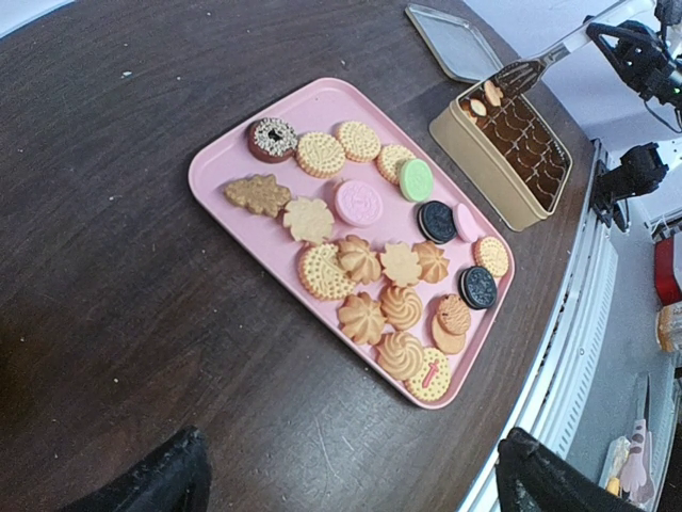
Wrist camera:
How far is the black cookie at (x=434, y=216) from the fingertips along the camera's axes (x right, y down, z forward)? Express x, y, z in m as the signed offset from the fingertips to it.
0.084, -0.105, 0.261

